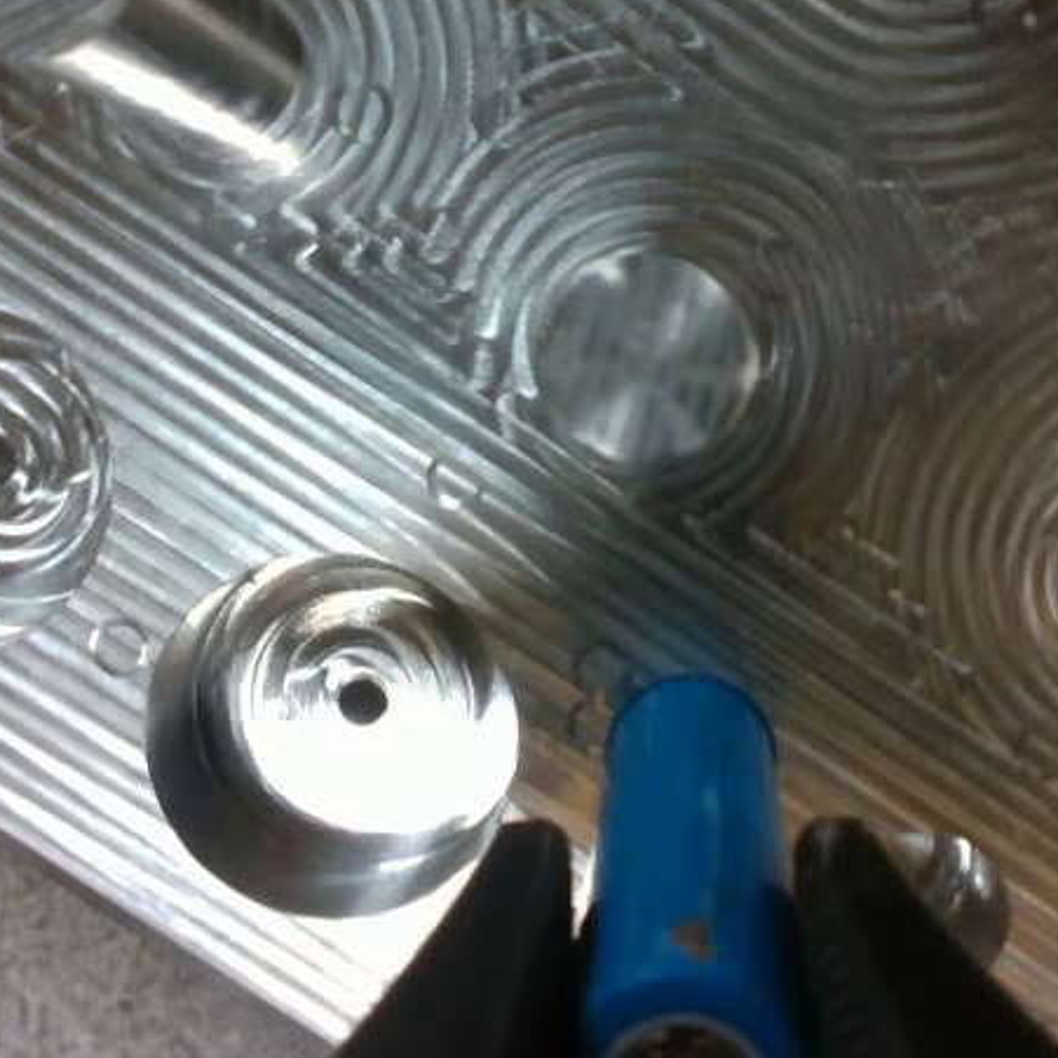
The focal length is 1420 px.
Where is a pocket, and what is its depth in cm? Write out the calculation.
Location: (334, 730)
Edges: (228, 584), (428, 891)
Span in pixels = √((428 - 228)² + (891 - 584)²) = 366 px
Actual span ≈ 4.1 cm
Depth = focal length · actual span / span in pixels = 1420 · 4.1 / 366 = 15.9 cm
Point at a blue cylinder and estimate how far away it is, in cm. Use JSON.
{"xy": [686, 836], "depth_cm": 11.5}
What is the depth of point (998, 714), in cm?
15.5
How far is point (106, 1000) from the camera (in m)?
0.223
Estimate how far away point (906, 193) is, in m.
0.148
